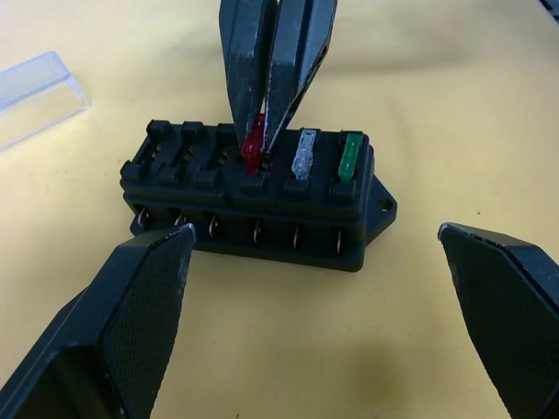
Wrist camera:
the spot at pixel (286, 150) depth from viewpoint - 133 millimeters.
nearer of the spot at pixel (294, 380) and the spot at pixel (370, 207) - The spot at pixel (294, 380).
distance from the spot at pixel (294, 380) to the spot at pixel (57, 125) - 190 millimeters.
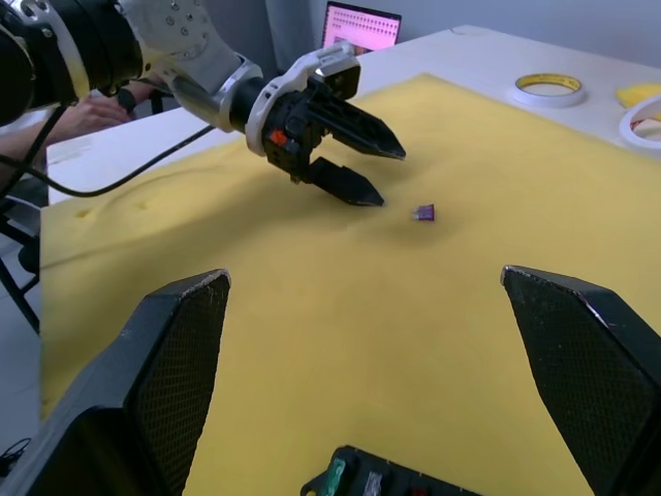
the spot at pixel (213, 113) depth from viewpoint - 325 millimeters.
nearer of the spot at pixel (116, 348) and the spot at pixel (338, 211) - The spot at pixel (116, 348).
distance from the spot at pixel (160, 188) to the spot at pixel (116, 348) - 370 millimeters.
